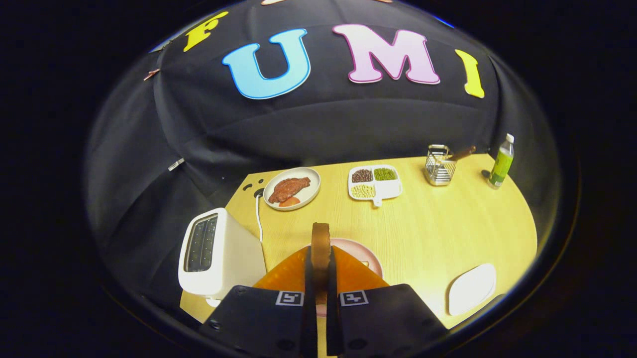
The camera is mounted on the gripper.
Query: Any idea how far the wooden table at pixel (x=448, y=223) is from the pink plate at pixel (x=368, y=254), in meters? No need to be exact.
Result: 0.21 meters
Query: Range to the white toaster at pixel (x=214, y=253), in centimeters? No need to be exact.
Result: 19 centimeters
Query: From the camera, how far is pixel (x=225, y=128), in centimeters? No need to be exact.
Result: 60 centimeters
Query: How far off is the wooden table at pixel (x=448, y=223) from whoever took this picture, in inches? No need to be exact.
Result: 12 inches
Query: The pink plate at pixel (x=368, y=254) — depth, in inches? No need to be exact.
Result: 11 inches
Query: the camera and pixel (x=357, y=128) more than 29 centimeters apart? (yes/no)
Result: yes
